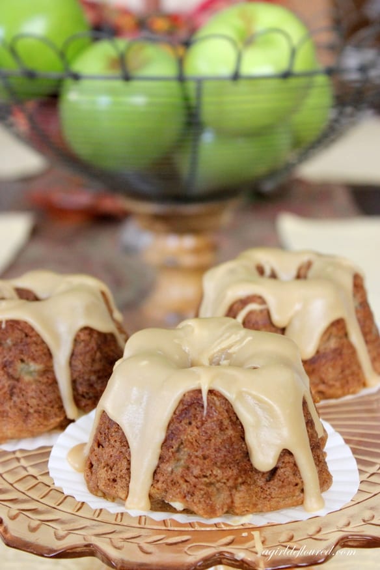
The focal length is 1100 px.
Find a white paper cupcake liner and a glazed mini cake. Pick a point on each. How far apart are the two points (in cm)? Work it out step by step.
White paper cupcake liner: at (296, 513), depth ≈ 40.7 cm
Glazed mini cake: at (207, 425), depth ≈ 41.3 cm
Difference across the image ≈ 4.6 cm
Depth difference = 41.3 - 40.7 = 0.6 cm
Distance = √(difference across the image² + depth difference²) = √(4.6² + 0.6²) = 4.6 cm
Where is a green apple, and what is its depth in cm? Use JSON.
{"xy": [123, 104], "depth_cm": 61.7}
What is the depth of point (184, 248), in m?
0.716
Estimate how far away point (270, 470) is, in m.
0.414
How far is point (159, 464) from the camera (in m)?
0.413
